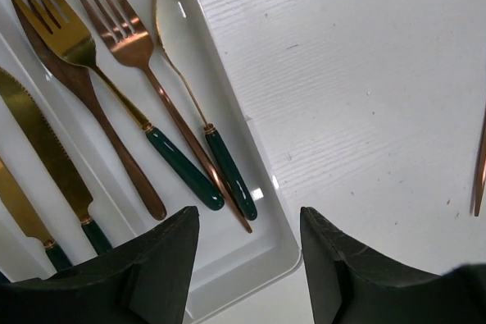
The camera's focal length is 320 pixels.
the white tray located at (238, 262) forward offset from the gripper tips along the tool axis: 0.04m
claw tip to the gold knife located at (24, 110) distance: 0.16m
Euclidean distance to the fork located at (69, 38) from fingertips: 0.15m
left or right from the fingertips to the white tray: left
